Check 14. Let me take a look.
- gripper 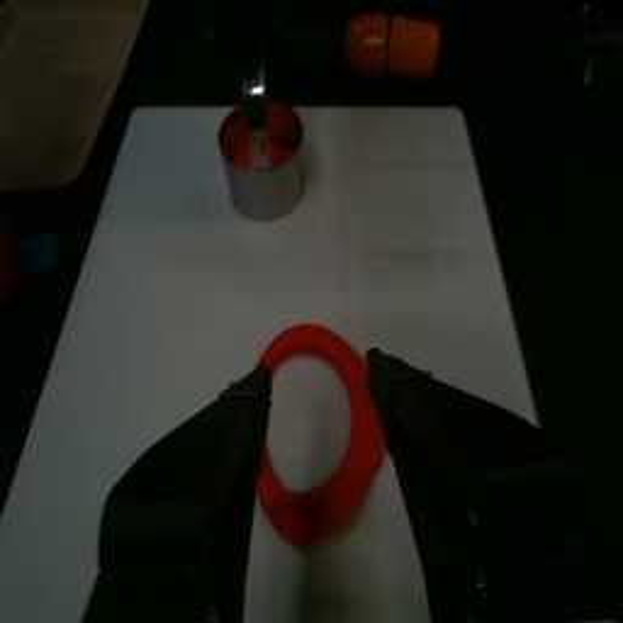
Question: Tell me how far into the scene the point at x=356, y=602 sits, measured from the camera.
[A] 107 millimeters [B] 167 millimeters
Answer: B

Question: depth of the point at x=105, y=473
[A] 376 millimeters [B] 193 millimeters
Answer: B

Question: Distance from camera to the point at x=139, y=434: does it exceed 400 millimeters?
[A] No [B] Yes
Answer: A

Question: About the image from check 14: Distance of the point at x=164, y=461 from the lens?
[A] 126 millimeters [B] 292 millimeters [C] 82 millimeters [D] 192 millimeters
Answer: C

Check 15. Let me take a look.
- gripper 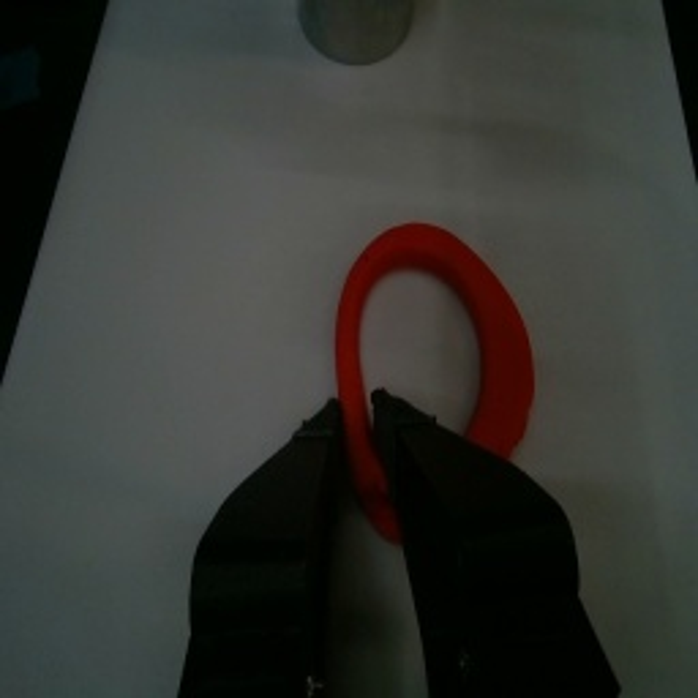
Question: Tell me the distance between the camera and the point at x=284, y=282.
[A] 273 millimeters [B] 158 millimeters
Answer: B

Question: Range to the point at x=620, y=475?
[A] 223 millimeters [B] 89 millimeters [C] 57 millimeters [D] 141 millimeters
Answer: D

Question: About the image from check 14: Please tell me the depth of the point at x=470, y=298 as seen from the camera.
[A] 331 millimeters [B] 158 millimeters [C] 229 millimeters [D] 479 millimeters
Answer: C

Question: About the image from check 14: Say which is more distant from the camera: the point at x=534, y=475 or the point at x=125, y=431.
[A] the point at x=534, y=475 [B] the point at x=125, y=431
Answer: B

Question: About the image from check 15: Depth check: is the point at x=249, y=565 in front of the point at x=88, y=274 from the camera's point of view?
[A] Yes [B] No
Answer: A

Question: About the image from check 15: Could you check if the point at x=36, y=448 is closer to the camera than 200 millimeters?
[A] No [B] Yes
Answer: B

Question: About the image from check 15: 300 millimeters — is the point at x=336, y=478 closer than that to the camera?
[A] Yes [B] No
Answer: A

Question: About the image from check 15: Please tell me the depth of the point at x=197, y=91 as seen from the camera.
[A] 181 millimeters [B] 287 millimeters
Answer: A

